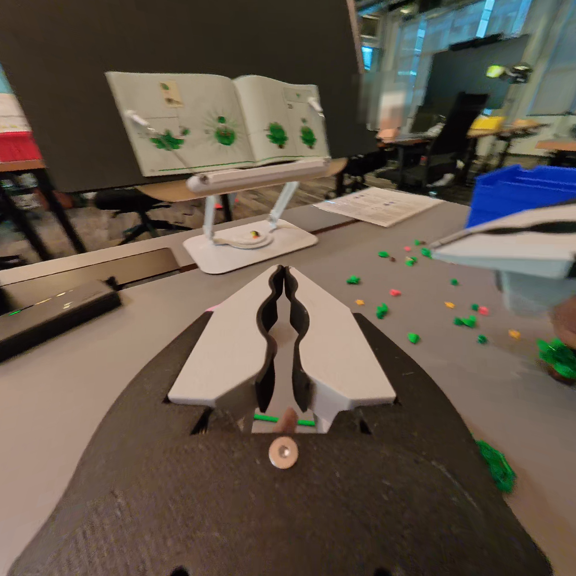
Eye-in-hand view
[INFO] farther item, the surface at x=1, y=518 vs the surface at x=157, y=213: The surface at x=157, y=213
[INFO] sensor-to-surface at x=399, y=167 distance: 202.9 centimetres
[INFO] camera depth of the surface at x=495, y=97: 431.2 centimetres
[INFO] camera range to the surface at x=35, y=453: 17.8 centimetres
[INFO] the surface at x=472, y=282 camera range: 34.3 centimetres
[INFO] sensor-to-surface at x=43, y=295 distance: 34.2 centimetres
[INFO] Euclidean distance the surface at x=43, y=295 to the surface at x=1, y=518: 28.9 centimetres
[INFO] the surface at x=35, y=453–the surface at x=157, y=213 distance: 318.4 centimetres
